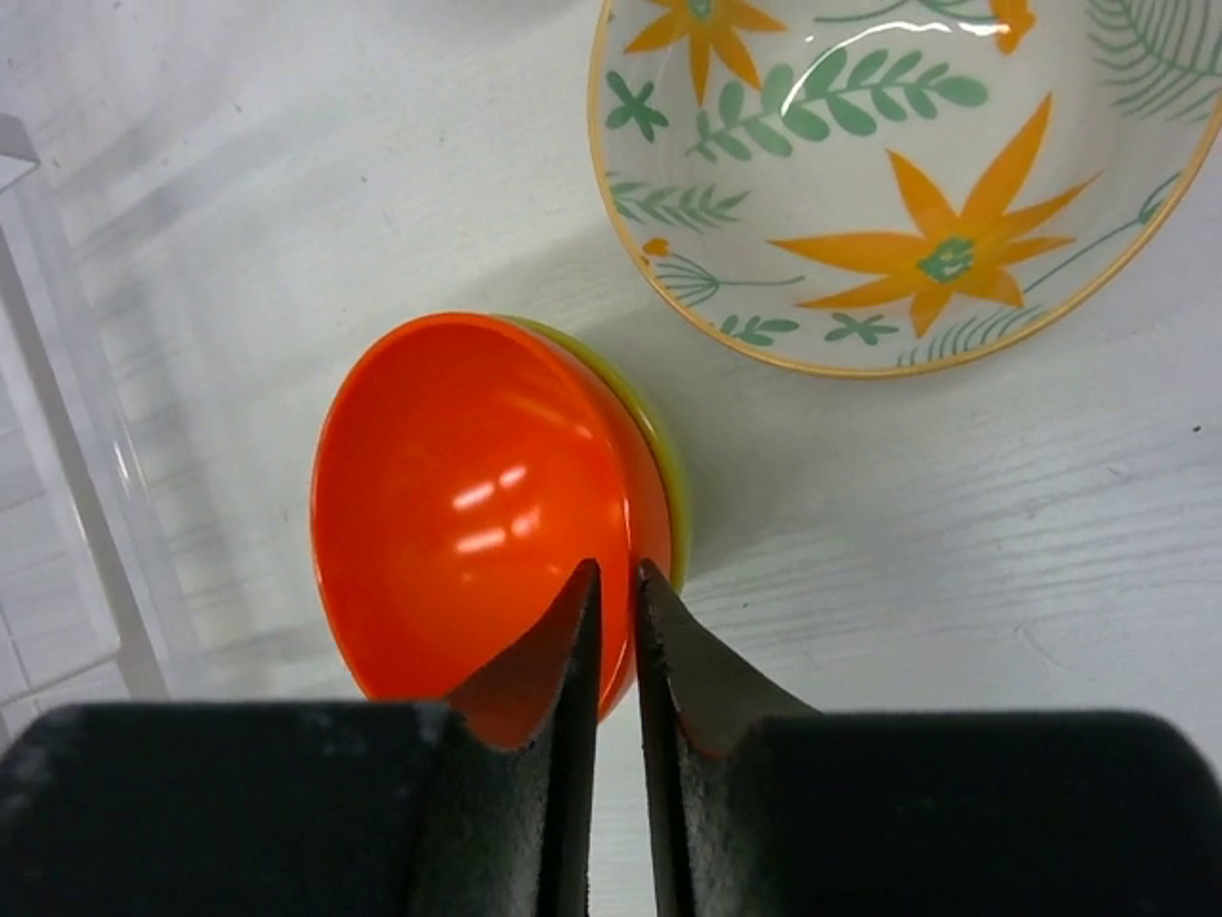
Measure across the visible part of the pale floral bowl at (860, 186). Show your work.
True size ≈ 11.1 cm
Edge pixels: (602, 188), (1186, 188)
Size in the image = 1186 − 602 = 584 px
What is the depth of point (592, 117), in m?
0.168
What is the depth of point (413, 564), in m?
0.220
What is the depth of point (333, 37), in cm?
26.2
